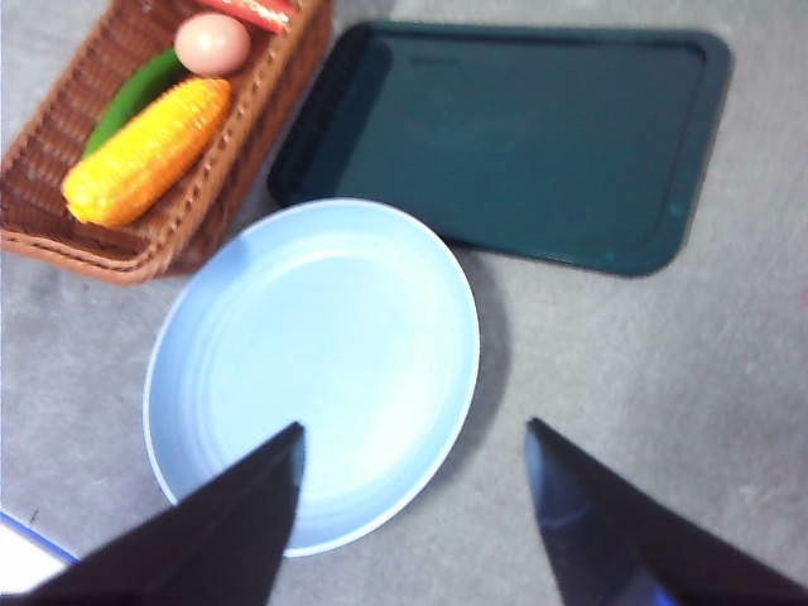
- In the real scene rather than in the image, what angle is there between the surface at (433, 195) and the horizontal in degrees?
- 1 degree
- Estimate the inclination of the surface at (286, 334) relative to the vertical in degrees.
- 89 degrees
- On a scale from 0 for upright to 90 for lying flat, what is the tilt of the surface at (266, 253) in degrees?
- 39 degrees
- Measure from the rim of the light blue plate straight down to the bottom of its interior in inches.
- 1 inch
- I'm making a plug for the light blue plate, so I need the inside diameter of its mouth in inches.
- 7 inches
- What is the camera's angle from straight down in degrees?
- 31 degrees
